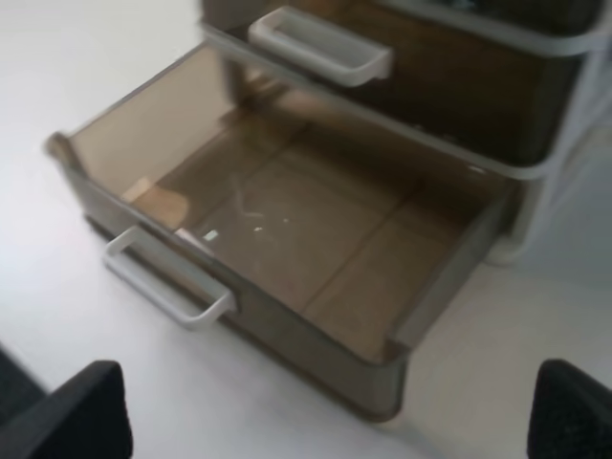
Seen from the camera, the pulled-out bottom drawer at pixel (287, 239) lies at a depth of 47.3 centimeters.
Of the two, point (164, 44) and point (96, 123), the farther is point (164, 44).
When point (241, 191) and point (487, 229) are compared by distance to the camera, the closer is point (487, 229).
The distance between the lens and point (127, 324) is 43.7 centimeters.
